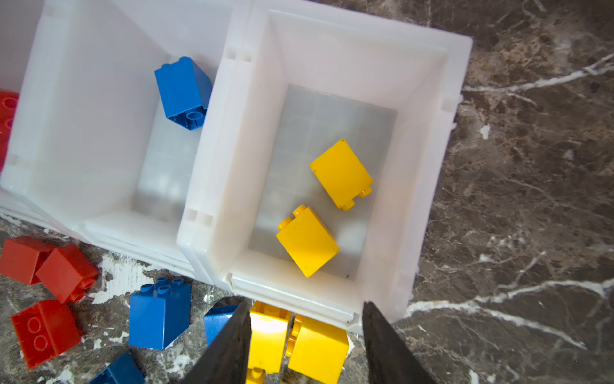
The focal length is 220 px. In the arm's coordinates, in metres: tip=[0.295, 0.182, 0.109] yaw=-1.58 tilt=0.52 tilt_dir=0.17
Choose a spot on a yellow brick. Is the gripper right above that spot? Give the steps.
Yellow brick: pixel (316, 351)
Spot straight below the gripper: (312, 268)
Gap right in the picture ~ 0.003 m
Gap up in the picture ~ -0.058 m
Picture right, in the arm's axes = (cos(yaw), sin(yaw)) = (cos(-1.58), sin(-1.58)) = (-0.009, -1.000)
Picture up, in the arm's axes = (-sin(yaw), cos(yaw)) = (1.000, -0.009)
Move = gap right * picture right + gap up * picture up = 0.003 * (-0.009, -1.000) + (-0.058) * (1.000, -0.009) = (-0.058, -0.002) m
Goal = tip + move = (0.295, 0.182) + (-0.058, -0.002) = (0.237, 0.180) m
Length of the move = sqrt((-0.058)**2 + (-0.002)**2) = 0.058 m
Lined up (within 0.02 m)? 0.058 >= 0.02, so no
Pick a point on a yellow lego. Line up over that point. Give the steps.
Yellow lego: pixel (305, 237)
Spot straight below the gripper: (312, 268)
Gap right in the picture ~ -0.005 m
Gap up in the picture ~ 0.021 m
Picture right, in the arm's axes = (cos(yaw), sin(yaw)) = (cos(-1.58), sin(-1.58)) = (-0.009, -1.000)
Picture up, in the arm's axes = (-sin(yaw), cos(yaw)) = (1.000, -0.009)
Move = gap right * picture right + gap up * picture up = -0.005 * (-0.009, -1.000) + 0.021 * (1.000, -0.009) = (0.021, 0.005) m
Goal = tip + move = (0.295, 0.182) + (0.021, 0.005) = (0.316, 0.187) m
Length of the move = sqrt(0.021**2 + 0.005**2) = 0.022 m
Already lined up (within 0.02 m)? 0.022 >= 0.02, so no
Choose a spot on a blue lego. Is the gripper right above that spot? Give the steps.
Blue lego: pixel (184, 84)
Spot straight below the gripper: (312, 268)
Gap right in the picture ~ -0.100 m
Gap up in the picture ~ 0.133 m
Picture right, in the arm's axes = (cos(yaw), sin(yaw)) = (cos(-1.58), sin(-1.58)) = (-0.009, -1.000)
Picture up, in the arm's axes = (-sin(yaw), cos(yaw)) = (1.000, -0.009)
Move = gap right * picture right + gap up * picture up = -0.100 * (-0.009, -1.000) + 0.133 * (1.000, -0.009) = (0.134, 0.099) m
Goal = tip + move = (0.295, 0.182) + (0.134, 0.099) = (0.429, 0.281) m
Length of the move = sqrt(0.134**2 + 0.099**2) = 0.167 m
Lined up (within 0.02 m)? 0.167 >= 0.02, so no
